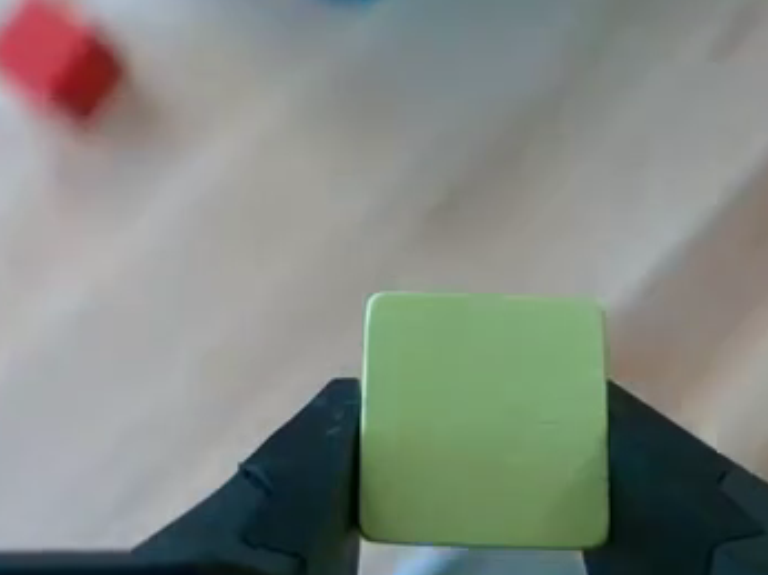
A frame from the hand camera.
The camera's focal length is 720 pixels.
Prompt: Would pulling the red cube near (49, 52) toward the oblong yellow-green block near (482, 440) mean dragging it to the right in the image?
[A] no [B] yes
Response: [B]

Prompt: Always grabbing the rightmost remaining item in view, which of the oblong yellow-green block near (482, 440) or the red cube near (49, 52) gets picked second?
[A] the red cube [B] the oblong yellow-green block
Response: [A]

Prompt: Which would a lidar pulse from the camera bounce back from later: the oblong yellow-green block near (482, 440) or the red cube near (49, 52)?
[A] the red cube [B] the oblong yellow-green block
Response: [A]

